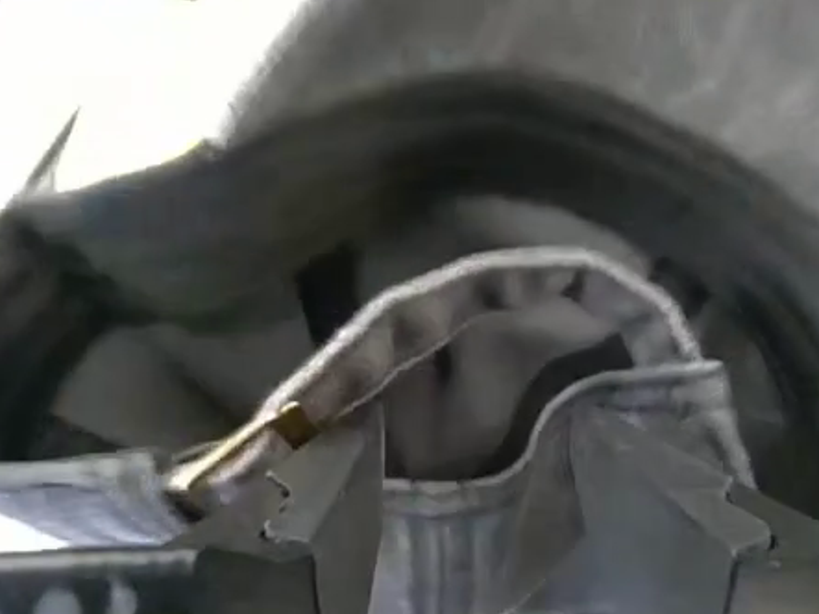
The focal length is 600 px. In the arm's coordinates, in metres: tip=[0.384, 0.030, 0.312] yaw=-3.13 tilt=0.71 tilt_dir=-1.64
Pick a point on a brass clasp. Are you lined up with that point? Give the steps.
Brass clasp: at (289, 428)
Where the gripper would land if lowered straight down: (482, 436)
Gap right in the picture: about -0.033 m
Gap up in the picture: about -0.003 m
Picture right, in the arm's axes = (cos(yaw), sin(yaw)) = (cos(-3.13), sin(-3.13)) = (-1.000, -0.012)
Picture up, in the arm's axes = (-sin(yaw), cos(yaw)) = (0.012, -1.000)
Move = gap right * picture right + gap up * picture up = -0.033 * (-1.000, -0.012) + (-0.003) * (0.012, -1.000) = (0.033, 0.003) m
New position = tip + move = (0.384, 0.030) + (0.033, 0.003) = (0.417, 0.033) m
Length of the move = sqrt(0.033^2 + 0.003^2) = 0.033 m
Lined up (within 0.02 m)? 0.033 >= 0.02, so no
